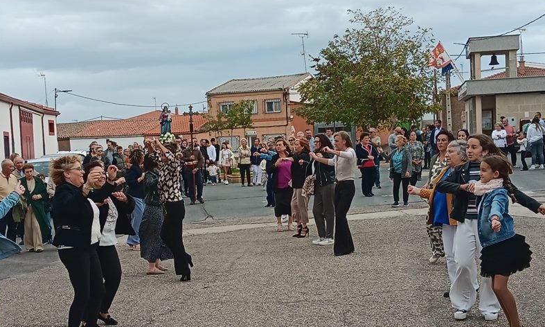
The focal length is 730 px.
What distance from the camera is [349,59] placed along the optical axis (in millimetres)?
37940

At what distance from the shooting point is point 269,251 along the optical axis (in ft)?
38.9

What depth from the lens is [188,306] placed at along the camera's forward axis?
7.99m

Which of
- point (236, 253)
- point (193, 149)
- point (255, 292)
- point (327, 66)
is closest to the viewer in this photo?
point (255, 292)

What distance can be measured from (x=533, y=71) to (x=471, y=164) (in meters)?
53.1

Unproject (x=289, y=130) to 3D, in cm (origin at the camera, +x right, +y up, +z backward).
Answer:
(152, 302, -6697)

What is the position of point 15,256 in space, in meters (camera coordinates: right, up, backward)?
(-4.67, -1.69, -13.15)

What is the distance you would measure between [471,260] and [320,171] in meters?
5.33

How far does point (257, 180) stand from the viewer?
86.9 ft

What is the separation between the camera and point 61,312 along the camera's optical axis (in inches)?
319

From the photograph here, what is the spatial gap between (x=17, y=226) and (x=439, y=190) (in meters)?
9.62

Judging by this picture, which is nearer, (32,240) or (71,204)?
(71,204)

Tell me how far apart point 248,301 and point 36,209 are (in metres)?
7.17

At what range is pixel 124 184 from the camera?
1067cm

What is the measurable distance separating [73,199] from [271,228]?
29.9ft

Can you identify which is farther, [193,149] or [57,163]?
[193,149]

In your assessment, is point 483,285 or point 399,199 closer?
point 483,285

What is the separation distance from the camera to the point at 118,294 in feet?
29.2

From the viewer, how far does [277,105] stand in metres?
68.8

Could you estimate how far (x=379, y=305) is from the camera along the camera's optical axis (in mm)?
7577

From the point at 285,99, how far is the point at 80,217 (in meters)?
62.0

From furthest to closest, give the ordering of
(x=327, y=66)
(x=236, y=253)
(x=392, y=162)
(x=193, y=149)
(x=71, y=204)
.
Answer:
(x=327, y=66), (x=193, y=149), (x=392, y=162), (x=236, y=253), (x=71, y=204)

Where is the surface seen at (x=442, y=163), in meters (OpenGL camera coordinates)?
(2.04, 0.00, -8.79)
